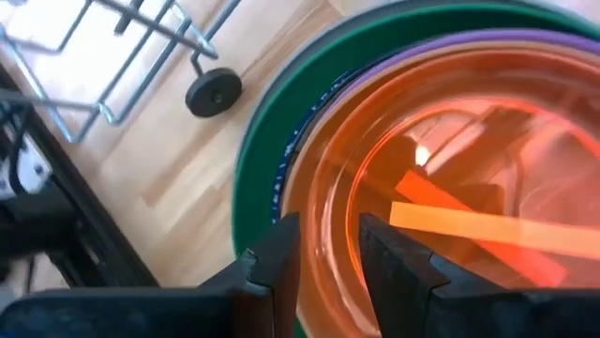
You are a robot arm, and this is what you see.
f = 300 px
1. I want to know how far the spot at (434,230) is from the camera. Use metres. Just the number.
0.147
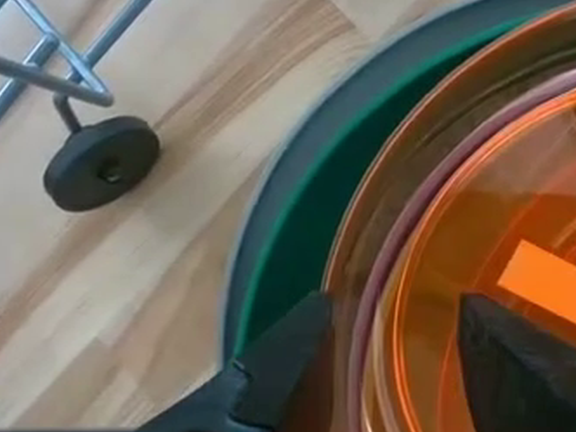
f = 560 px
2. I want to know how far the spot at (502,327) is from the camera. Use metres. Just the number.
0.085
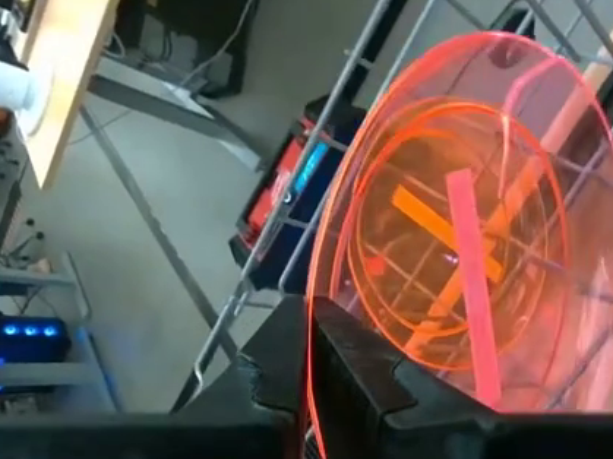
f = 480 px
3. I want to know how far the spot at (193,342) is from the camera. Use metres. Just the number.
2.050
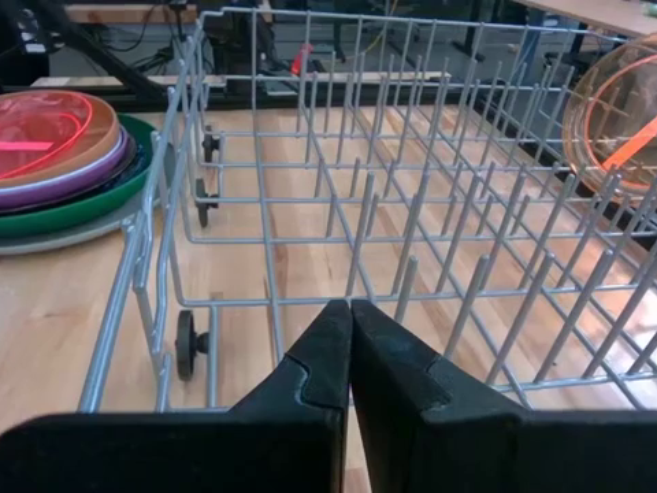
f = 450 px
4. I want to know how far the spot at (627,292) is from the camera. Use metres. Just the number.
0.366
